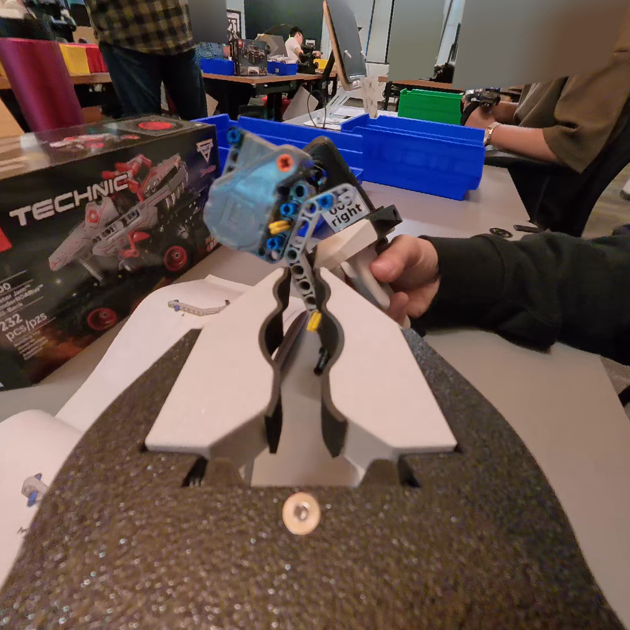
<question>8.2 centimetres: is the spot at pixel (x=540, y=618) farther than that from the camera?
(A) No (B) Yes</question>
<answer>A</answer>
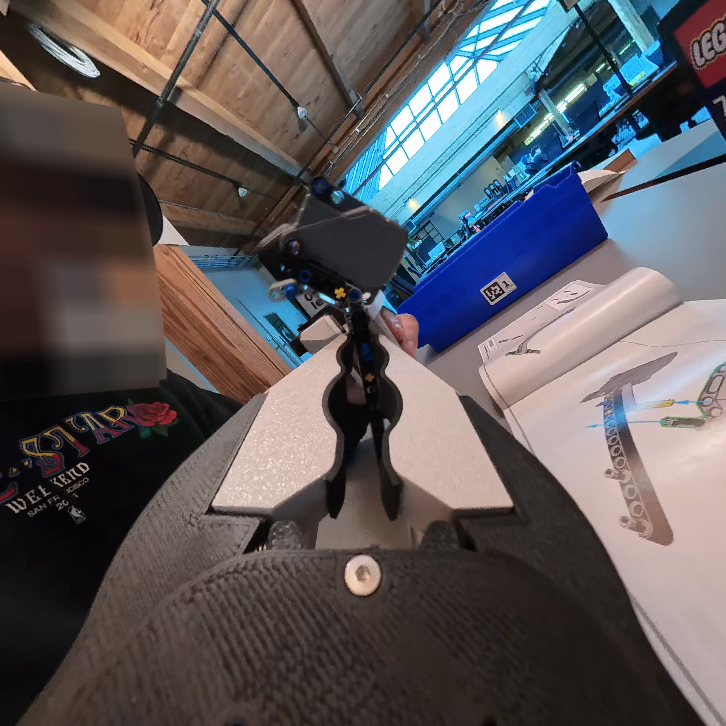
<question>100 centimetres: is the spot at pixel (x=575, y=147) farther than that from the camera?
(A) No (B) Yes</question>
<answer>B</answer>
